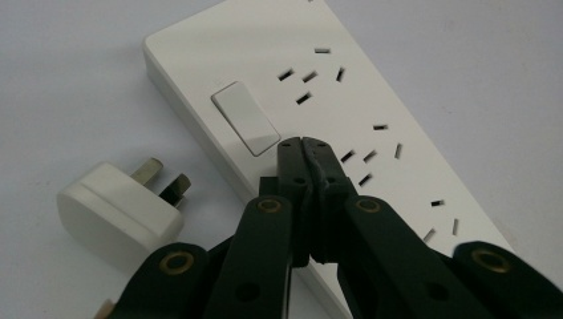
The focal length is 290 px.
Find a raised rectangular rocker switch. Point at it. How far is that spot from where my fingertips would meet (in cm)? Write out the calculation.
Where the fingertips would meet: at (306, 178), depth: about 11.4 cm
Raised rectangular rocker switch: at (244, 118), depth: about 11.3 cm
Ahead = object depth - fingertip depth = 11.3 - 11.4 = -0.1 cm
Right of the fingertips: about -2.4 cm
Down from the fingertips: about -2.3 cm
Straight-line distance = sqrt(ahead^2 + right^2 + down^2) = sqrt((-0.1)^2 + (-2.4)^2 + (-2.3)^2) = 3.3 cm
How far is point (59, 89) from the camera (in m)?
0.119
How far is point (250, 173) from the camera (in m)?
0.111
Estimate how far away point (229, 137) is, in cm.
11.1
